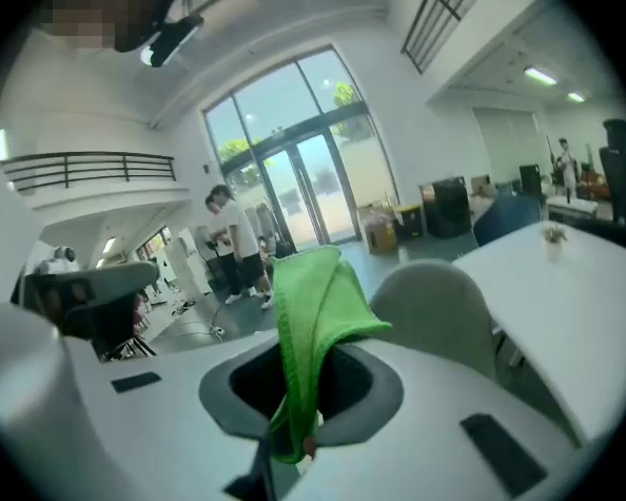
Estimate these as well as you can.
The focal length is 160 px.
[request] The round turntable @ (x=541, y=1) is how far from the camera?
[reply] Not in the image
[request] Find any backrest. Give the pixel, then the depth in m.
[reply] (x=432, y=301), 0.32 m
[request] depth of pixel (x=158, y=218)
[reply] 3.27 m
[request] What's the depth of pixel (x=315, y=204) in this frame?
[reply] 3.10 m
